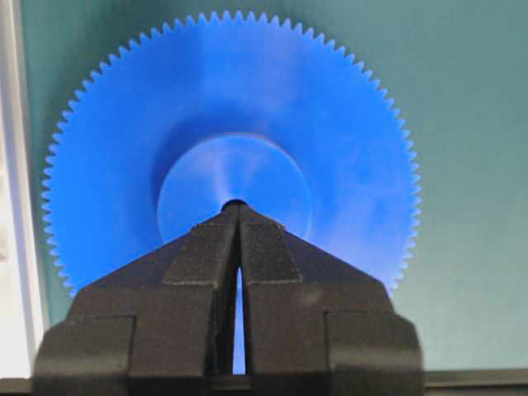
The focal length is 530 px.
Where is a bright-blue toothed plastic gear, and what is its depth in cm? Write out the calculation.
Pixel: (217, 110)
Edges: (51, 154), (409, 149)
Apparent span = sqrt((409 - 51)**2 + (154 - 149)**2) = 358 px
Physical span ~ 15.1 cm
Depth = focal length * physical span / apparent span = 530 * 15.1 / 358 = 22.4 cm
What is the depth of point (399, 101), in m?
0.235
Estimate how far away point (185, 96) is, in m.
0.217
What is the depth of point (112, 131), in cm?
21.7
